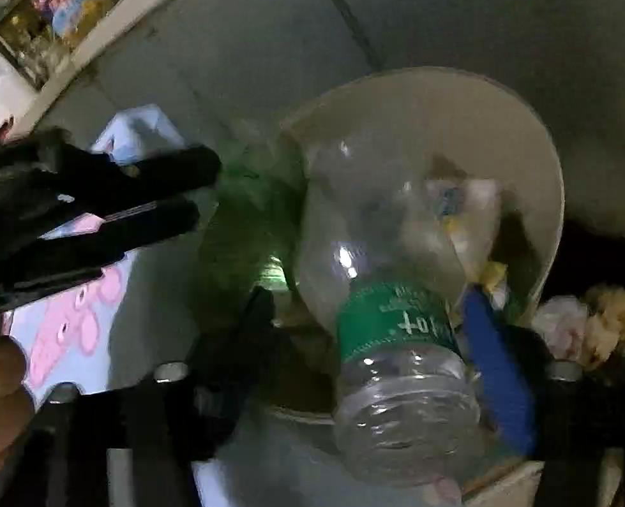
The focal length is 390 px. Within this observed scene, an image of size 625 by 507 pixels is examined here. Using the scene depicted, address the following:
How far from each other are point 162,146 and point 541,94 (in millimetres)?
386

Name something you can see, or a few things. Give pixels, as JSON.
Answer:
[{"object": "green can", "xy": [247, 228]}, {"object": "clear plastic bottle", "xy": [394, 291]}]

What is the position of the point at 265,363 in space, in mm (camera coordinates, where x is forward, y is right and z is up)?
(100, -13, -29)

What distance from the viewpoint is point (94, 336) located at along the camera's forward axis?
22.3 centimetres

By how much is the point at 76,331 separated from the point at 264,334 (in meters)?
0.21

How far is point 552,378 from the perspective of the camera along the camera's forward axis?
7.3cm

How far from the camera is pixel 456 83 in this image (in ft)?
0.67

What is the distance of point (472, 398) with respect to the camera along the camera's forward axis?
9.2 centimetres

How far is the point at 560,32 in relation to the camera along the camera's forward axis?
230mm

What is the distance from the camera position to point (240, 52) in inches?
18.28

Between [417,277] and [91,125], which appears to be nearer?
[417,277]

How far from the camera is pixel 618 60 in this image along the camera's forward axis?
0.713ft

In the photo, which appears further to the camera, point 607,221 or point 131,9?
point 131,9

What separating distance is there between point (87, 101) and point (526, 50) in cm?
94.1

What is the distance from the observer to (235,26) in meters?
0.42

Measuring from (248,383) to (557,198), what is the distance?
0.14 meters

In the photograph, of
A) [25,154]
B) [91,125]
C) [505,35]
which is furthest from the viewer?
[91,125]

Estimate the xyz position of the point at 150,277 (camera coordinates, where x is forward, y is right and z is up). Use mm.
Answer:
(222, -97, -17)
